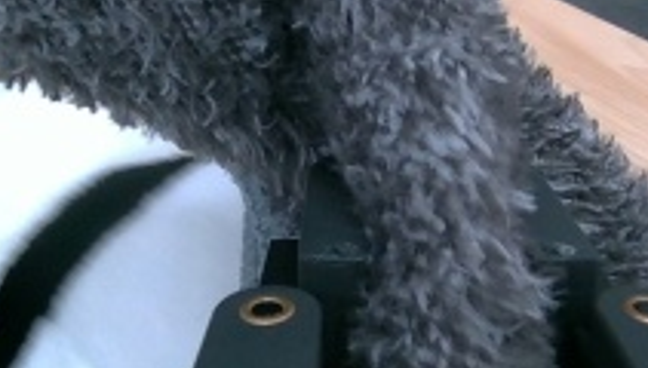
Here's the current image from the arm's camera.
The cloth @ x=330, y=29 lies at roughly 8.2 cm from the camera.
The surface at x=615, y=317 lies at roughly 6.8 cm from the camera.
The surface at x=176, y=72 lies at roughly 9.5 cm from the camera.
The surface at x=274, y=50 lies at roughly 9.1 cm from the camera.
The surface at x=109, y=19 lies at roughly 9.3 cm from the camera.
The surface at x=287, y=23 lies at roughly 8.8 cm from the camera.
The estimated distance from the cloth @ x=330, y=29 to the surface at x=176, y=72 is 2.5 cm.
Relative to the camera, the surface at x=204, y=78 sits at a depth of 9.5 cm.
